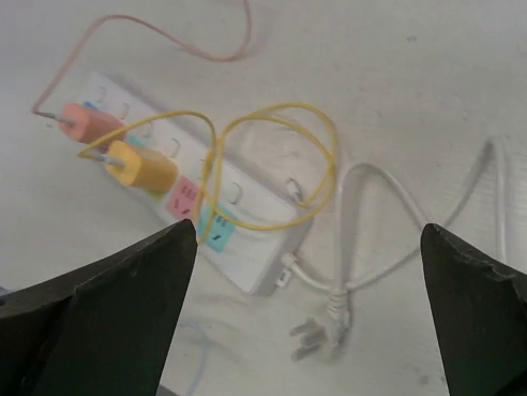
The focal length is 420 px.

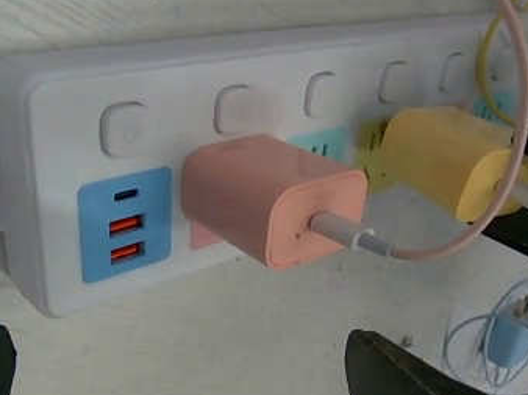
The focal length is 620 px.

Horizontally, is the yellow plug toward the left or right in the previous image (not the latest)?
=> Left.
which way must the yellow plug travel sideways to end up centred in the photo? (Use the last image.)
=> Left.
